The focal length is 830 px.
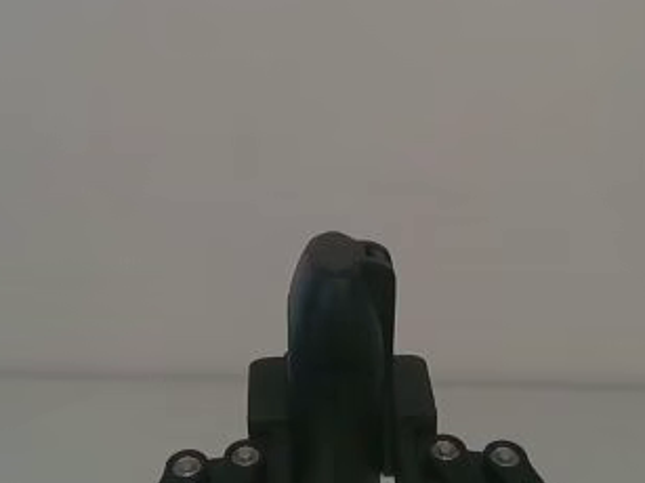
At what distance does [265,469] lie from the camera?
0.15 m

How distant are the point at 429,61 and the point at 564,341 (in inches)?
8.76

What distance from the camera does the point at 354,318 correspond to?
0.494 feet

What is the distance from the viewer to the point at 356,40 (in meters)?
0.54

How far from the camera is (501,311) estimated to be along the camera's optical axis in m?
0.60

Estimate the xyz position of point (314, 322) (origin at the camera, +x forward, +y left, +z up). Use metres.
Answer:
(0.151, 0.002, -0.015)

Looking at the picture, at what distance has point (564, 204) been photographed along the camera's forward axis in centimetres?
55.9

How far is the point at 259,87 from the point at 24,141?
18.6 centimetres

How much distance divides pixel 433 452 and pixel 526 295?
458 millimetres

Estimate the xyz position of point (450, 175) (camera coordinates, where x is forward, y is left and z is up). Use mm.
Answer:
(564, -87, 45)

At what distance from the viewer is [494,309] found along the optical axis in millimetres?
598

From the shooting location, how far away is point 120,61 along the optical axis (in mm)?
569

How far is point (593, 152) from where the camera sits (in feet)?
1.77

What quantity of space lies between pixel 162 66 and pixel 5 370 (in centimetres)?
28.3

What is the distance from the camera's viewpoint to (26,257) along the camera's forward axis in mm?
641

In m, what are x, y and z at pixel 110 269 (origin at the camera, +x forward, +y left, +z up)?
(0.632, 0.163, -0.021)

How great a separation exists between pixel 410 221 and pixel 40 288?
11.71 inches

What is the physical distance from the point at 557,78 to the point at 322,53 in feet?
0.50
